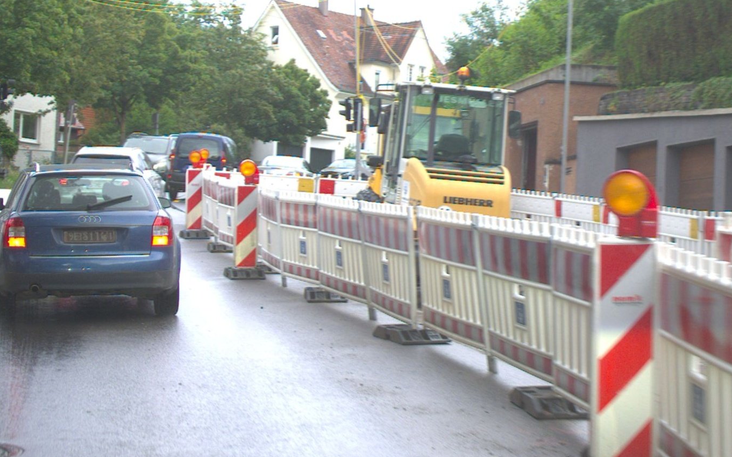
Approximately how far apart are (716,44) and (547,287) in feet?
66.1

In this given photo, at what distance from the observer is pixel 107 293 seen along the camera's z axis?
634 inches

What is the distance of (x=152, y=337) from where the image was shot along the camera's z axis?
50.3ft

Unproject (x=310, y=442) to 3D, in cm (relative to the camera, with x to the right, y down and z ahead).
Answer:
(-30, 114, 986)

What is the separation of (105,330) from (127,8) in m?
51.0

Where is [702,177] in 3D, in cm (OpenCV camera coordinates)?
(560, -84, 3077)

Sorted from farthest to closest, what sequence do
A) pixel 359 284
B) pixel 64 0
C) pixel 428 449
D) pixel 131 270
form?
pixel 64 0 > pixel 359 284 > pixel 131 270 > pixel 428 449

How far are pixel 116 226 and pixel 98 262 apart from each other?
0.36m

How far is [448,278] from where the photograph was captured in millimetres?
14586

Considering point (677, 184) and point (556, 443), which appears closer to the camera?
point (556, 443)

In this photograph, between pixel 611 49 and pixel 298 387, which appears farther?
pixel 611 49

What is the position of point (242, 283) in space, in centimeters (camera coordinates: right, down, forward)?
(-146, 64, 2179)

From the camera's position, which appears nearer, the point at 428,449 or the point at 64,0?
the point at 428,449

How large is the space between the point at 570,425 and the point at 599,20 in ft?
99.9

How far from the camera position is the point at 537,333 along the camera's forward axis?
1189cm

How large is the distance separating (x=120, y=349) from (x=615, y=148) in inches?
842

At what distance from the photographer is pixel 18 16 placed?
4737cm

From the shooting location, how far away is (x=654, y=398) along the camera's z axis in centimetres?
802

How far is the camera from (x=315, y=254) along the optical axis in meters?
20.4

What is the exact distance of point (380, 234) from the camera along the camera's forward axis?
55.7 feet

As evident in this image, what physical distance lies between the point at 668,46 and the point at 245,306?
16.5 meters

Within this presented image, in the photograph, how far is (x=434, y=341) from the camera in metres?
14.9

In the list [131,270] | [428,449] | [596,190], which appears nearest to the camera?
[428,449]
